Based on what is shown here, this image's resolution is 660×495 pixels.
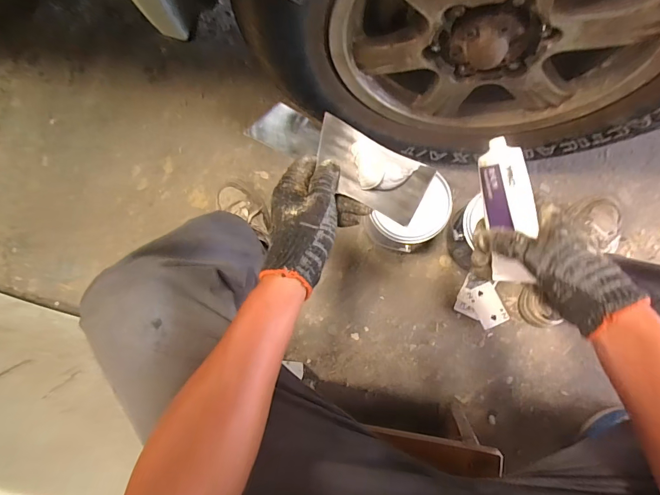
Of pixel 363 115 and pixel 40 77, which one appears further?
pixel 40 77

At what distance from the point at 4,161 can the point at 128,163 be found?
0.230 m

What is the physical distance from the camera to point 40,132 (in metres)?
0.793

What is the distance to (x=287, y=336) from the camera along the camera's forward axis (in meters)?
0.338

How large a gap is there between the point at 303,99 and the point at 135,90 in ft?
1.500

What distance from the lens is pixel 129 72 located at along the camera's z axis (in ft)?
2.711

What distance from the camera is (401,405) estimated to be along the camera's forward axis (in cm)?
73.8

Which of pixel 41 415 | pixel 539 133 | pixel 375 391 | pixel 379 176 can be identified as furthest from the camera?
pixel 375 391

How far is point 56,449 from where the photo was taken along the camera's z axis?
0.482 meters

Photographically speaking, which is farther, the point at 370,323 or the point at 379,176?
the point at 370,323

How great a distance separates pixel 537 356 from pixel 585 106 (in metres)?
0.470

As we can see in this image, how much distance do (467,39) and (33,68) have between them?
0.893m

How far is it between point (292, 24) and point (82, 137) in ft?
2.021

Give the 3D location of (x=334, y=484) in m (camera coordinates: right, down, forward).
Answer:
(0.005, 0.222, 0.346)

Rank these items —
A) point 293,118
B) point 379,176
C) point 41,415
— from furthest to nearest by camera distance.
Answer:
point 41,415
point 293,118
point 379,176

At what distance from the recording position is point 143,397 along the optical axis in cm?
31.9

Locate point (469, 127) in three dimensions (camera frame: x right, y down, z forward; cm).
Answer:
(25.6, -22.1, 67.7)

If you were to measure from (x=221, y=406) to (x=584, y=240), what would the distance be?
1.083 ft

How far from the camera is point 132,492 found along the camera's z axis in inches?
10.63

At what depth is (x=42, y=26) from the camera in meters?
0.798

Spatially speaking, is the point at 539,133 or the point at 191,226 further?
the point at 539,133

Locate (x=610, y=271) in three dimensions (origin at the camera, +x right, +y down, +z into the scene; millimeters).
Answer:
(230, 20, 301)

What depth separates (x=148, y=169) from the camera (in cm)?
83.4
